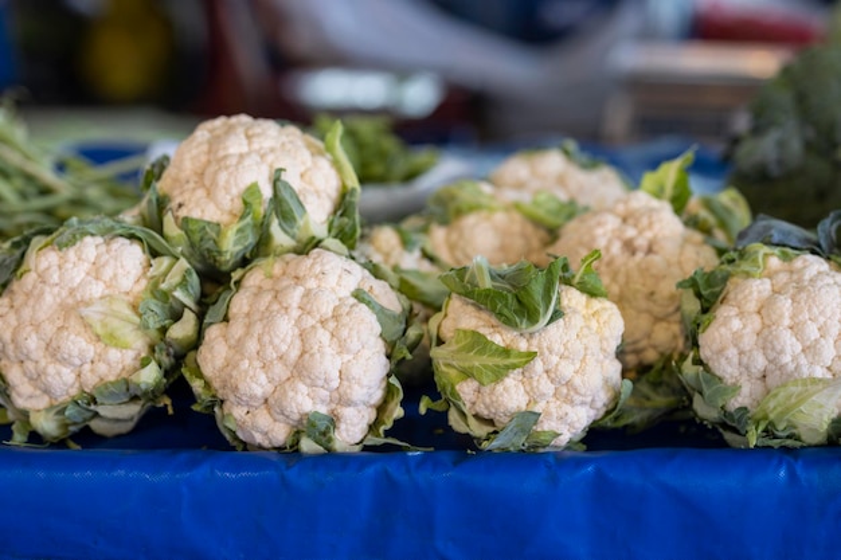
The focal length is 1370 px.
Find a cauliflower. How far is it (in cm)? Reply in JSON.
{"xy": [301, 353], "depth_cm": 106.9}
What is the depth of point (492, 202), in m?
1.32
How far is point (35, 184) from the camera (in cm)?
144.0
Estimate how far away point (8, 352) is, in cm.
111.2
